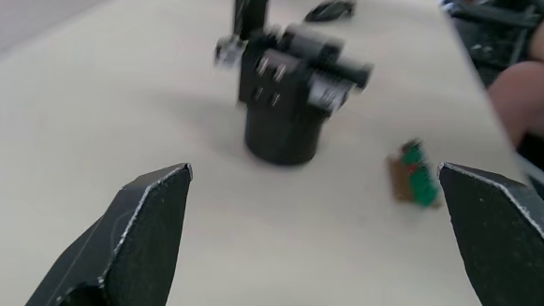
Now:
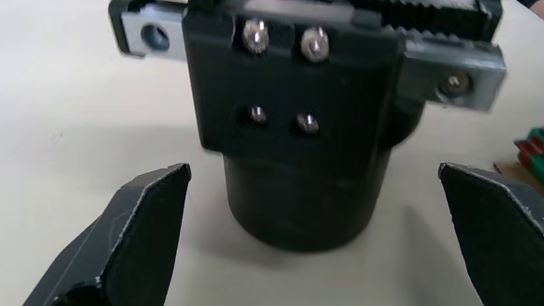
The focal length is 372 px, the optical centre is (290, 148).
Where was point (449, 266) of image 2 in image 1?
[337, 186]
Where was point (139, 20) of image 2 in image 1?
[226, 50]
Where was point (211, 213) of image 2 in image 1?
[236, 143]
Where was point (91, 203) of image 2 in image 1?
[183, 126]
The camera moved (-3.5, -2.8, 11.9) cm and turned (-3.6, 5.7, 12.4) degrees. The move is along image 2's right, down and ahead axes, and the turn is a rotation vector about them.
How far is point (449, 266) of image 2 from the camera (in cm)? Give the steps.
Match in image 1: (337, 186)
Lens distortion: small
Corrected for the turn = (337, 186) rotated by (3.6, -5.7, -12.4) degrees = (304, 156)
Parallax in x = 304 − 449 = -145 px
Pixels from centre = 304 − 290 = 14 px
Depth = (focal length × move right − pixels from centre × move ahead) ÷ parallax = (372 × (-3.5) − 14 × 11.9) ÷ (-145) = (-1302 − 166.6) ÷ (-145) = -1468.6 ÷ (-145) = 10.1 cm
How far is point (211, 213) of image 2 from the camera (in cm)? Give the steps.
Match in image 1: (236, 143)
Lens distortion: small
Corrected for the turn = (236, 143) rotated by (3.6, -5.7, -12.4) degrees = (195, 135)
Parallax in y = 135 − 213 = -78 px
Pixels from centre = 135 − 148 = -13 px
Depth = (focal length × move down − pixels from centre × move ahead) ÷ parallax = (372 × (-2.8) − (-13) × 11.9) ÷ (-78) = (-1041.6 − (-154.7)) ÷ (-78) = -886.9 ÷ (-78) = 11.4 cm
